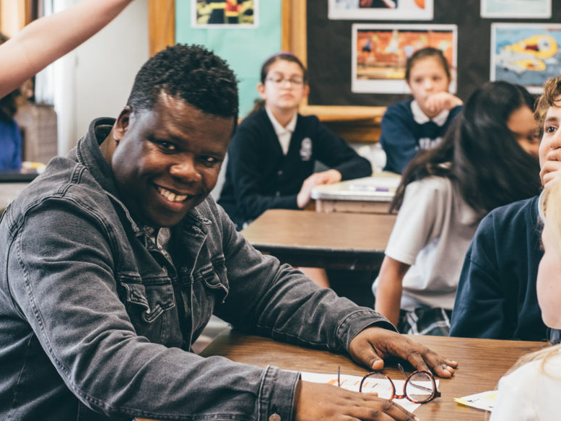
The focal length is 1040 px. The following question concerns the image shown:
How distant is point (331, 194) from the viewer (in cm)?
440

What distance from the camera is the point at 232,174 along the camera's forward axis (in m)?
4.82

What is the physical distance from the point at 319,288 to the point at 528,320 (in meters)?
0.49

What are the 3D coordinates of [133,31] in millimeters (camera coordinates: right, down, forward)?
(-1179, -1440, 8426)

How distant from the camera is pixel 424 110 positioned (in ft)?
16.9

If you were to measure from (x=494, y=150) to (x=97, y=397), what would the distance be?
62.3 inches

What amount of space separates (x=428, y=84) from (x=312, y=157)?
2.20ft

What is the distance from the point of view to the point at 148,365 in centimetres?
148

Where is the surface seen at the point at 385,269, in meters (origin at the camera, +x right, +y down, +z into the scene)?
(0.29, 0.16, 2.88)

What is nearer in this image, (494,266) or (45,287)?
(45,287)

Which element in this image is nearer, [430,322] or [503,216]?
[503,216]

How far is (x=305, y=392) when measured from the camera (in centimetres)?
149

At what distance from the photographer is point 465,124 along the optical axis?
2.82m

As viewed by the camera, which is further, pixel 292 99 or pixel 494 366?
pixel 292 99

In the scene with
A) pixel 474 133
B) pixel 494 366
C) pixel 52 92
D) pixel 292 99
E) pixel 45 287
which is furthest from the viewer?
pixel 52 92

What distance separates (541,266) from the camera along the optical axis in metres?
1.38

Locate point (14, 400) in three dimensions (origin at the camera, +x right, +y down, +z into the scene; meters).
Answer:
(-0.40, 0.29, 1.57)

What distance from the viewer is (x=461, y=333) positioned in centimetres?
226

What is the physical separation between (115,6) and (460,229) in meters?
1.18

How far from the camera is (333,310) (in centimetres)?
194

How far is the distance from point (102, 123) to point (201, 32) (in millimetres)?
3925

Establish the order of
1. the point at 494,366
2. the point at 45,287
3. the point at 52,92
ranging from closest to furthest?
1. the point at 45,287
2. the point at 494,366
3. the point at 52,92

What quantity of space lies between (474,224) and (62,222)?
5.06 ft
